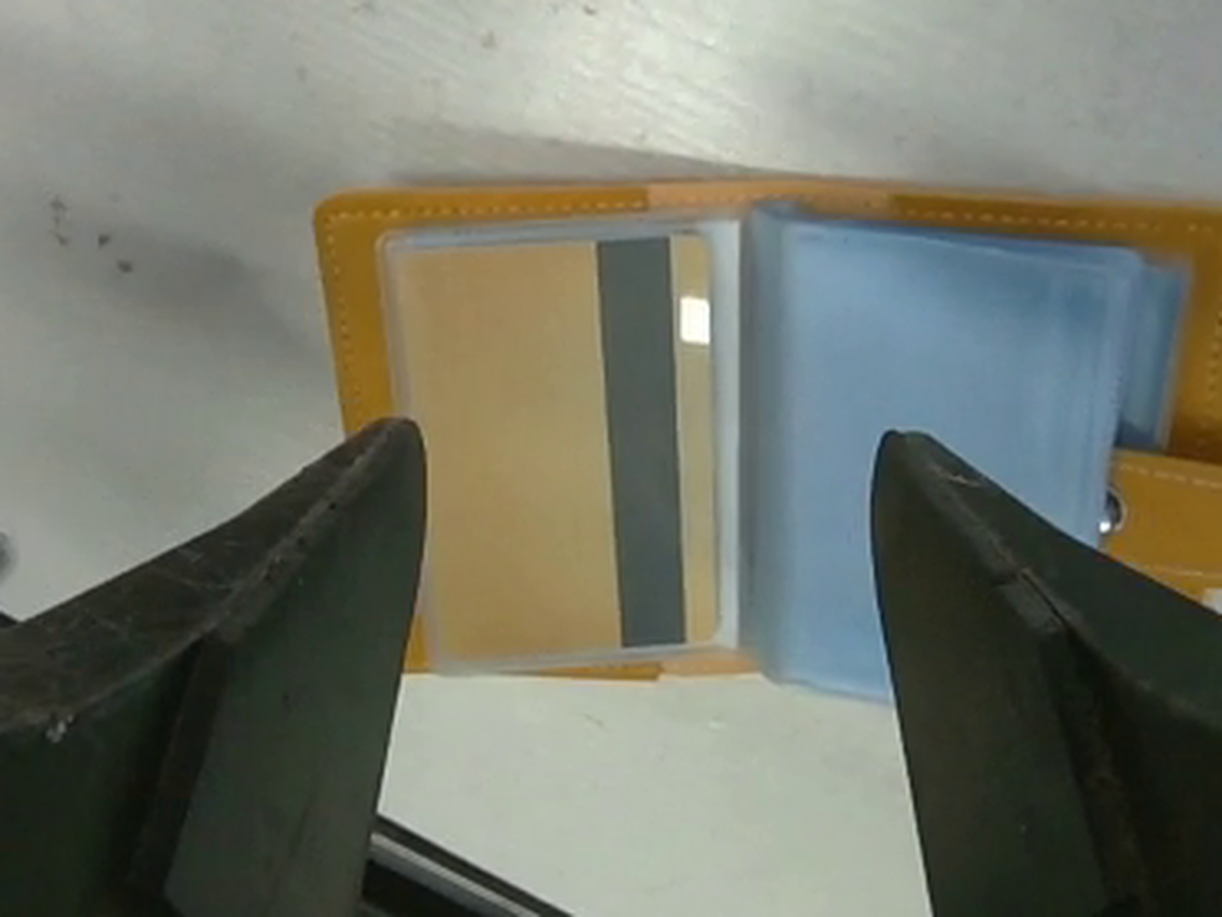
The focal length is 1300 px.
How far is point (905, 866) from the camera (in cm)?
27.6
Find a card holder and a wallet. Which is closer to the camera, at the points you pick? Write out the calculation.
Card holder: pixel (1197, 494), depth: about 20.9 cm
Wallet: pixel (652, 379), depth: about 23.3 cm
Comparison: 20.9 < 23.3
Closer: card holder
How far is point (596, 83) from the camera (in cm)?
22.9
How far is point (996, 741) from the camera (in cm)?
9.4
